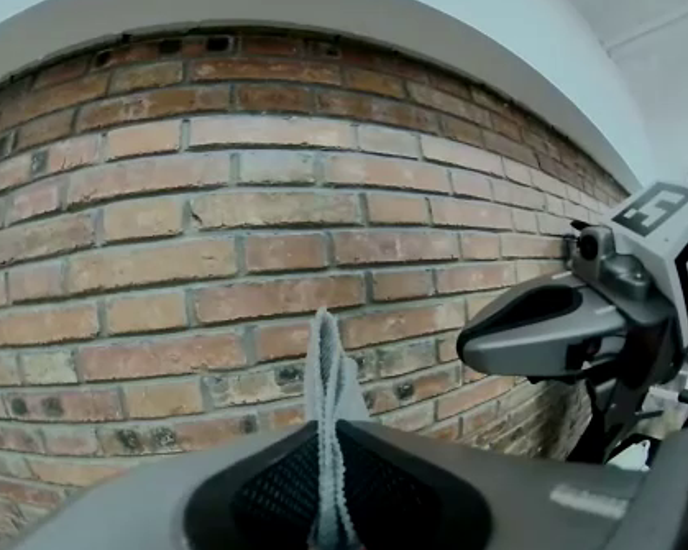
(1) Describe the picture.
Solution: A wrist camera view shows a gripper pinching a light grey cloth in front of a brick wall, with another robot gripper at the right.
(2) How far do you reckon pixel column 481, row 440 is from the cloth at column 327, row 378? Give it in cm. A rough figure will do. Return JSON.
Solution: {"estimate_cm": 59}
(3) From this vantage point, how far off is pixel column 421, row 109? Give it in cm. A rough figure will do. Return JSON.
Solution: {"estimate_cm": 42}
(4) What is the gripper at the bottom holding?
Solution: A light grey cloth
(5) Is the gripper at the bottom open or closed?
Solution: Closed, pinching something thin
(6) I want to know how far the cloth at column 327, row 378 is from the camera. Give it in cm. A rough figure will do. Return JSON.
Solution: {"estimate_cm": 10}
